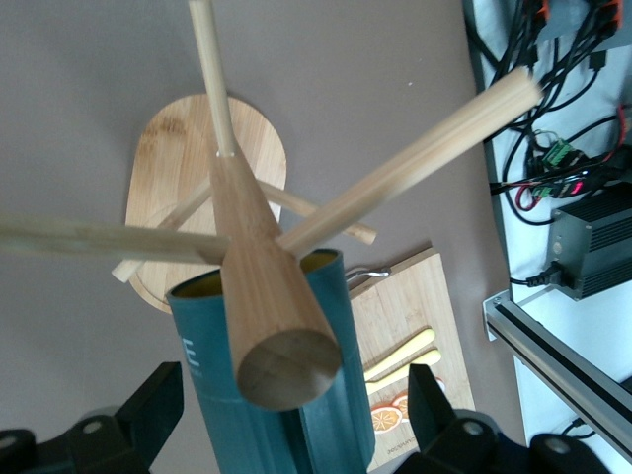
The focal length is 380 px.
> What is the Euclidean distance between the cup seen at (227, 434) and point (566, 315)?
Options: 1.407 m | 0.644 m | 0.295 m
0.644 m
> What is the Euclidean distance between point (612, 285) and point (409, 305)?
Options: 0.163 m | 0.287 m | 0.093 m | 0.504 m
0.287 m
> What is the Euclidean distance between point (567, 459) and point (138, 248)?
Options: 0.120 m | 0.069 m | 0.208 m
0.120 m
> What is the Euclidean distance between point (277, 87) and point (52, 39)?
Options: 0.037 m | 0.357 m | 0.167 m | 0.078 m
0.167 m
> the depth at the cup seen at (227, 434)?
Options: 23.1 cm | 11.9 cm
11.9 cm
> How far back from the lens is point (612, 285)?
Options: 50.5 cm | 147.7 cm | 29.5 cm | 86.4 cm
50.5 cm
